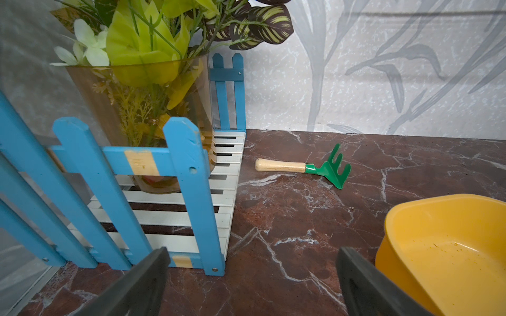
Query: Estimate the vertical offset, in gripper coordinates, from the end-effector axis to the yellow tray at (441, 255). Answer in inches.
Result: down by 3.9 in
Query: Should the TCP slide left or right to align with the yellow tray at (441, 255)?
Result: right
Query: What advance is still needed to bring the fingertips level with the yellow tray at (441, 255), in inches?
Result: roughly 2.8 in
